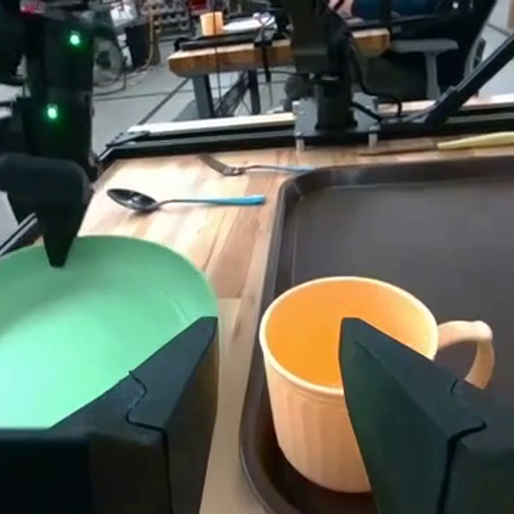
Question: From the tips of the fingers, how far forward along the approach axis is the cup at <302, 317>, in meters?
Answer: Roughly 0.140 m

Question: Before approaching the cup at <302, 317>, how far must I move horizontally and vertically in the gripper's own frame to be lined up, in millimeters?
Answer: 23 mm right; 64 mm down

